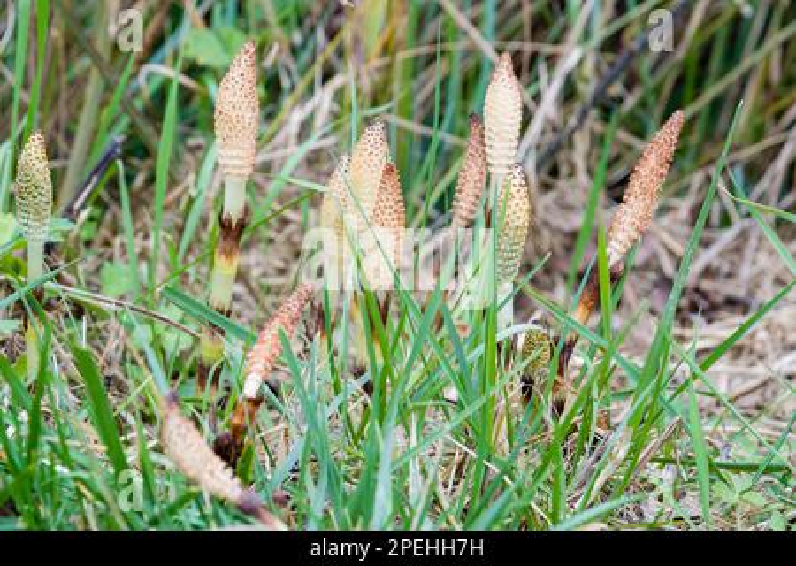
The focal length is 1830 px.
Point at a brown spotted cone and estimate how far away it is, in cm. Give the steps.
Location: (644, 190)
Edges: (611, 264), (678, 110)
Size in the image = sqrt((678 - 611)^2 + (264 - 110)^2) = 168 px
True size ≈ 6.8 cm
Distance = focal length * true size / size in the image = 1830 * 6.8 / 168 = 74.1 cm
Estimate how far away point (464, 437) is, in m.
0.755
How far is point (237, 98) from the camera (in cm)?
73.1
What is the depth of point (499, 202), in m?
0.747
